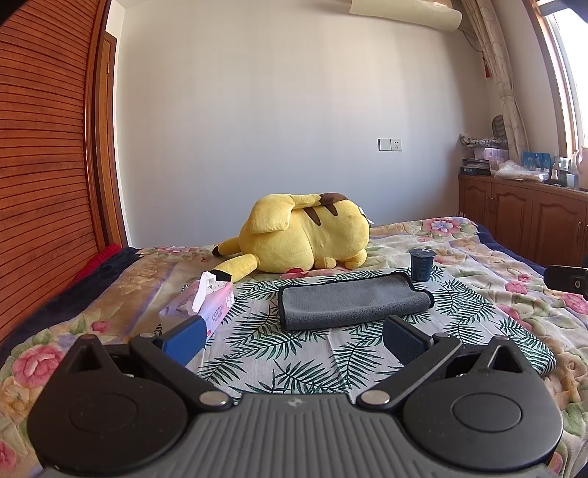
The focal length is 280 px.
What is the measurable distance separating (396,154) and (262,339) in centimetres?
159.7

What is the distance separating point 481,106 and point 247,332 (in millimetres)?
2227

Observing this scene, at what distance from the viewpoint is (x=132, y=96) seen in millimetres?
1371

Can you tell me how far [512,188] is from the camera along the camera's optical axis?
1.14m

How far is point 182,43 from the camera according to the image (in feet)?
4.24

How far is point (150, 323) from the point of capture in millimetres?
483

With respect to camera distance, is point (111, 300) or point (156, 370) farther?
point (111, 300)

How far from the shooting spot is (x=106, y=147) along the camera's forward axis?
4.403ft

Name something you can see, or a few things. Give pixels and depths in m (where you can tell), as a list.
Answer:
- small dark blue cup [422, 264]: 0.564 m
- tissue box [206, 305]: 0.426 m
- palm-leaf cloth [294, 353]: 0.380 m
- grey towel [349, 302]
- yellow plush toy [305, 235]: 0.732 m
- wooden wardrobe [44, 166]

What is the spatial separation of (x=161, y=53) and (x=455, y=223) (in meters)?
2.02

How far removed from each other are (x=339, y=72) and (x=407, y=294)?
1.55 metres

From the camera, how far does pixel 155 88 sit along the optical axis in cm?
137.5

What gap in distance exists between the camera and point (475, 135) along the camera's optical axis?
1.57 metres

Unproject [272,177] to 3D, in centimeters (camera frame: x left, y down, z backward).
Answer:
(15.1, -47.5, -162.3)

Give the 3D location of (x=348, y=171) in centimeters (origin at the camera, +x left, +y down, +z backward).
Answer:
(-32.3, -51.8, -163.7)

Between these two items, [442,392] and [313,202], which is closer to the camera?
[442,392]

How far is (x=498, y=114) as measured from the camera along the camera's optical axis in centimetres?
140.8

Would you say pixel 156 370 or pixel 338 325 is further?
pixel 338 325
